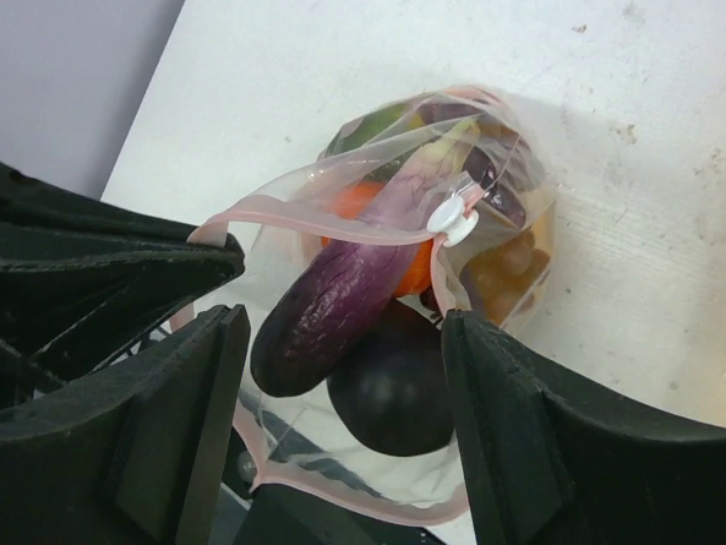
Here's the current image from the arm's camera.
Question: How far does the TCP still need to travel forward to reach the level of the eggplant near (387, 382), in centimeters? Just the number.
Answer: 2.6

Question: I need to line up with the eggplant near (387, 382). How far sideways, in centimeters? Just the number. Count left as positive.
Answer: -1.9

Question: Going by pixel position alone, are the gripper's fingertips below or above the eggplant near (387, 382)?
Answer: above

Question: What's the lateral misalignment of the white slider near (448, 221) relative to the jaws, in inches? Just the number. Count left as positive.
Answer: -1.5

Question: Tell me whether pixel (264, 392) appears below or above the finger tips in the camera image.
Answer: below

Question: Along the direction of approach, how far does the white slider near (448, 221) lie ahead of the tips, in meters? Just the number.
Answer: 0.054

